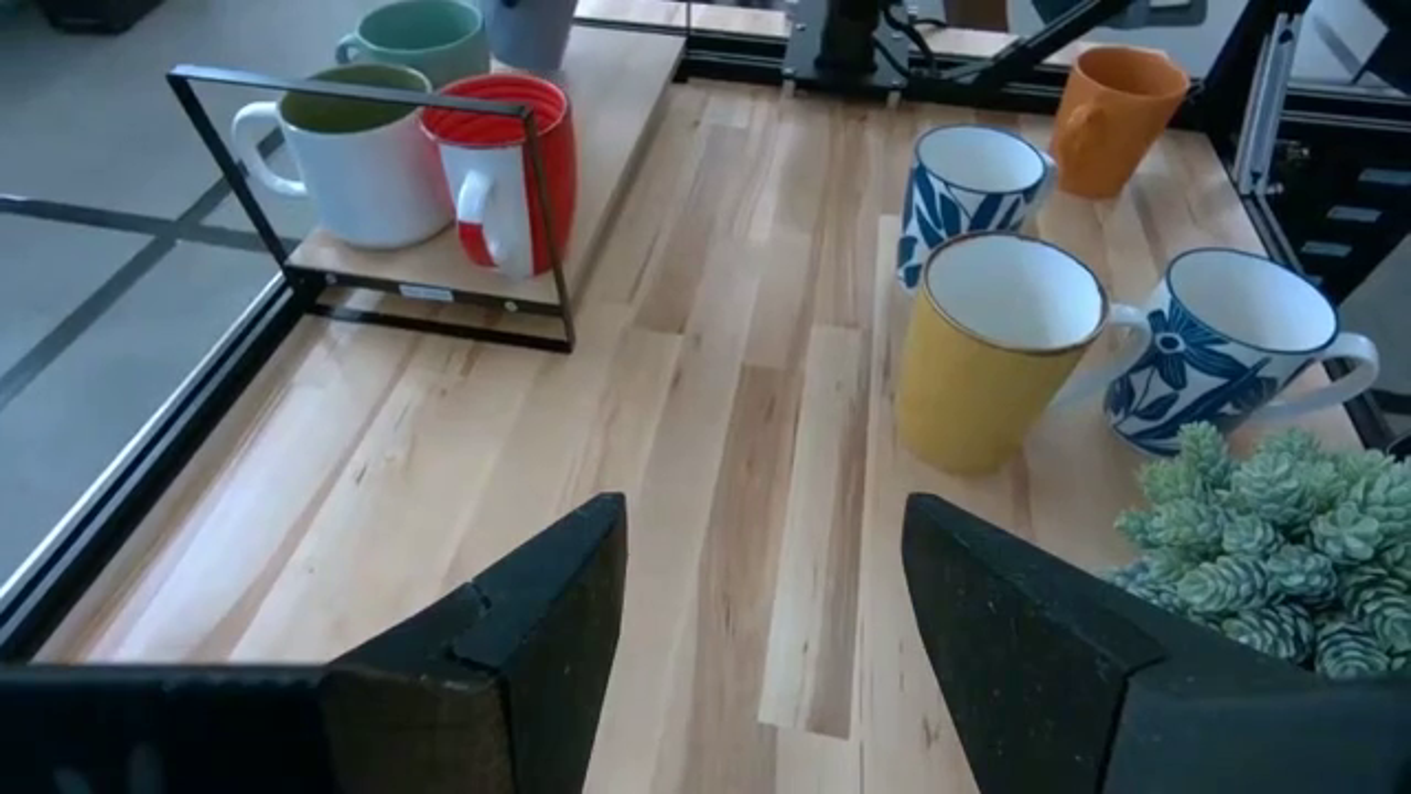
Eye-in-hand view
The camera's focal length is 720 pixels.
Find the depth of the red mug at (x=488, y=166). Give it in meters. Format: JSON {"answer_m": 0.388}
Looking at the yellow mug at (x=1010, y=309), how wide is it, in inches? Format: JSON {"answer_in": 5.0}
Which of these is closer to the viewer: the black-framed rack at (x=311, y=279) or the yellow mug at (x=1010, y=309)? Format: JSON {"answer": "yellow mug"}
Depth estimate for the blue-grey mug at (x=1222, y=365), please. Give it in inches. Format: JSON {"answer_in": 14.7}
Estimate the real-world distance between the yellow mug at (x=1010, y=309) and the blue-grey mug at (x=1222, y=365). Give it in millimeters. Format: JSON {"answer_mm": 109}
